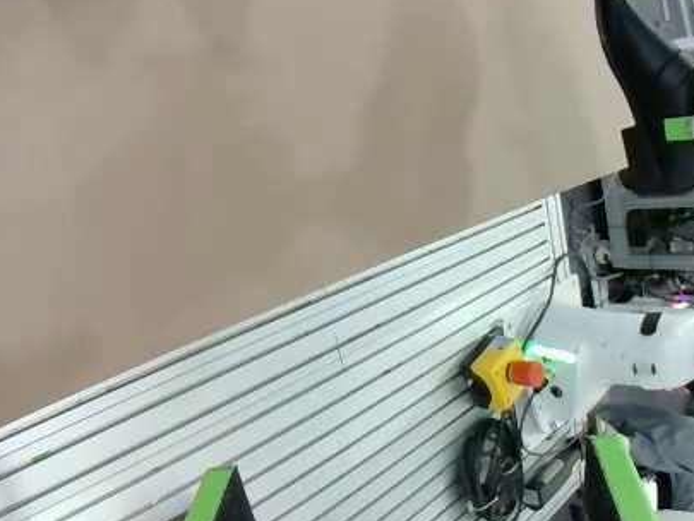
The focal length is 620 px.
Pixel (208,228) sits 44 cm from the camera.
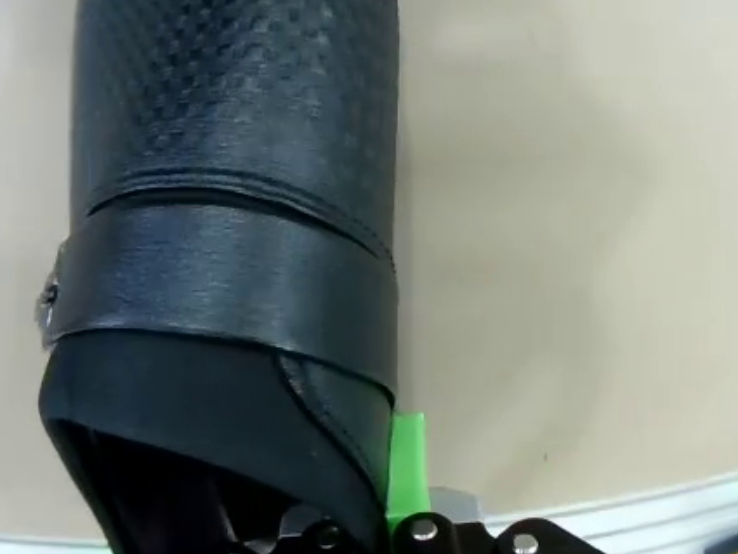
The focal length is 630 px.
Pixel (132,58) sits 11 cm from the camera.
